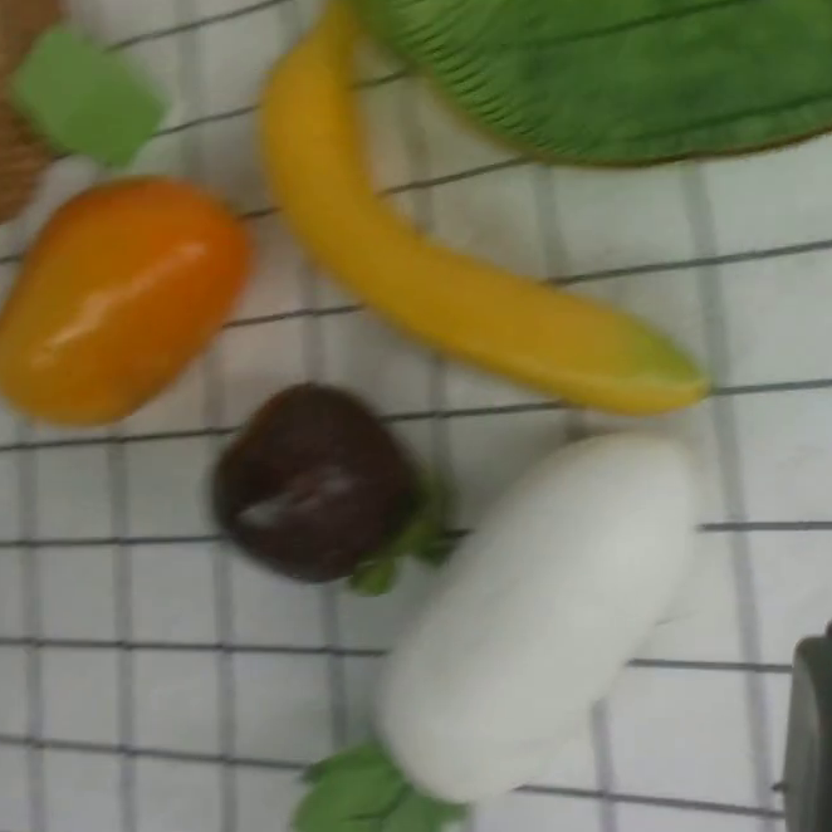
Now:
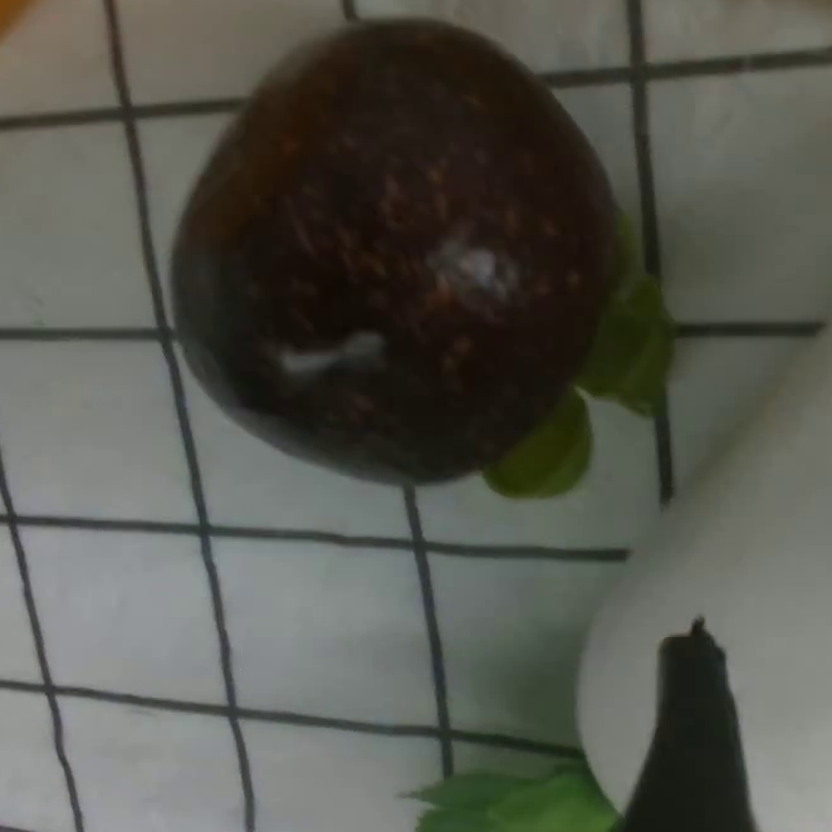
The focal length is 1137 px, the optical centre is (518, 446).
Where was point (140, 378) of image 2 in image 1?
[202, 562]
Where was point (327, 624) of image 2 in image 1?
[280, 701]
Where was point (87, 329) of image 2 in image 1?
[180, 535]
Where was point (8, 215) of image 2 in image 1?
[152, 477]
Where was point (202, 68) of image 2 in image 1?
[251, 409]
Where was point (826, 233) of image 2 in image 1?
[516, 486]
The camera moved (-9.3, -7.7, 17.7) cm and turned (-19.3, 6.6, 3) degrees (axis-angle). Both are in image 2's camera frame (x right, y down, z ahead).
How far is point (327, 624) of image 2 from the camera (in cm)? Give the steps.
Same point in image 1: (280, 701)
Lens distortion: small
With the camera's turn undone = (280, 701) rotated by (19.3, -6.6, -3) degrees = (148, 331)
Parallax in y = 331 - 624 = -293 px
Pixels from centre = 331 - 446 = -115 px
Depth = (focal length × move down - pixels from centre × move ahead) / parallax = (1137 × (-7.7) - (-115) × 17.7) / (-293) = (-8754.9 - (-2035.5)) / (-293) = -6719.4 / (-293) = 22.9 cm
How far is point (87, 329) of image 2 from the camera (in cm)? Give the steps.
Same point in image 1: (180, 535)
Lens distortion: small
With the camera's turn undone = (180, 535) rotated by (19.3, -6.6, -3) degrees = (13, 163)
Parallax in y = 163 - 329 = -166 px
Pixels from centre = 163 - 446 = -283 px
Depth = (focal length × move down - pixels from centre × move ahead) / parallax = (1137 × (-7.7) - (-283) × 17.7) / (-166) = (-8754.9 - (-5009.1)) / (-166) = -3745.8 / (-166) = 22.6 cm
